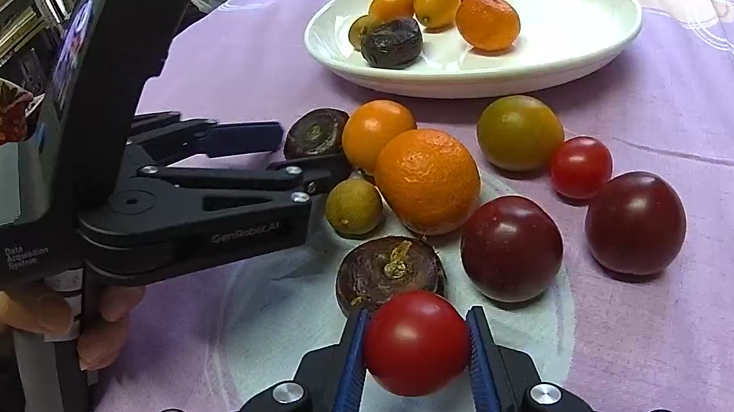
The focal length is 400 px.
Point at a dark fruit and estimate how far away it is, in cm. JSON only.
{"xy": [511, 247], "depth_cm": 13.3}
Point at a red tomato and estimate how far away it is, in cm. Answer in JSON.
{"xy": [417, 338], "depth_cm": 10.0}
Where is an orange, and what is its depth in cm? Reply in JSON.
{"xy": [428, 180], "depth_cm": 15.3}
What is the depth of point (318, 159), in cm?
20.4
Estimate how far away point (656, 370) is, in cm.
12.0
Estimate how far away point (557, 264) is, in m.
0.136
